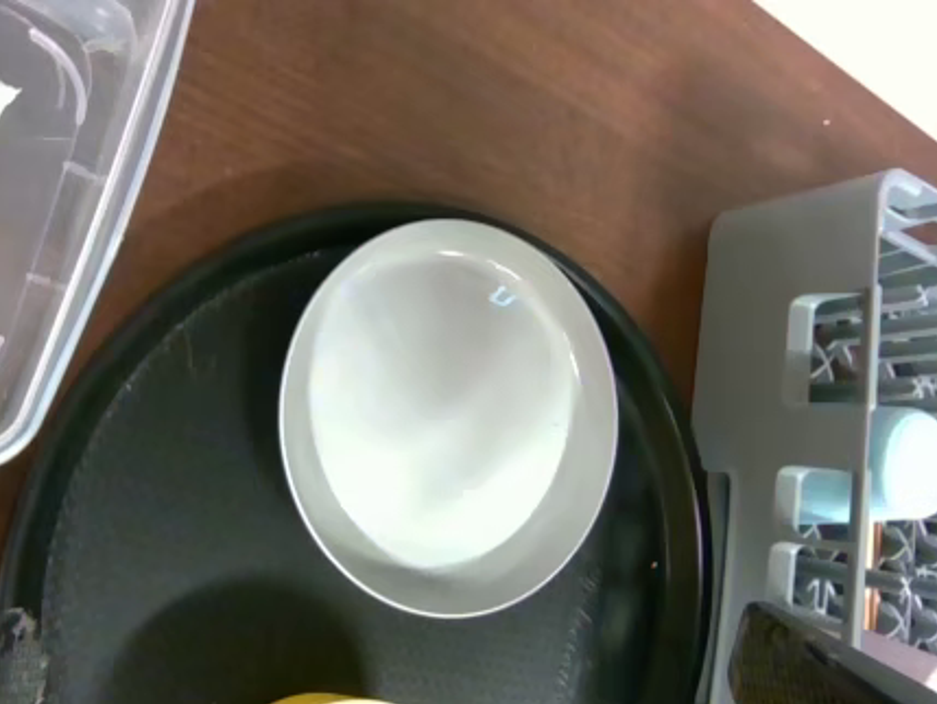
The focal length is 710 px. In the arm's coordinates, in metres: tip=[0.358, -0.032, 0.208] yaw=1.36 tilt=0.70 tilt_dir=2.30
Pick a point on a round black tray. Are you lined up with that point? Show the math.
Round black tray: pixel (167, 569)
Going straight down, the gripper lands at: (155, 519)
Gap right in the image ~ 0.005 m
Gap up in the image ~ -0.020 m
Image right, in the arm's axes = (cos(yaw), sin(yaw)) = (cos(1.36), sin(1.36)) = (0.209, 0.978)
Image up, in the arm's axes = (-sin(yaw), cos(yaw)) = (-0.978, 0.209)
Move = gap right * image right + gap up * image up = 0.005 * (0.209, 0.978) + (-0.020) * (-0.978, 0.209) = (0.021, 0.001) m
New position = tip + move = (0.358, -0.032) + (0.021, 0.001) = (0.379, -0.031) m
Length of the move = sqrt(0.021**2 + 0.001**2) = 0.021 m
Lined up (within 0.02 m)? 0.021 >= 0.02, so no
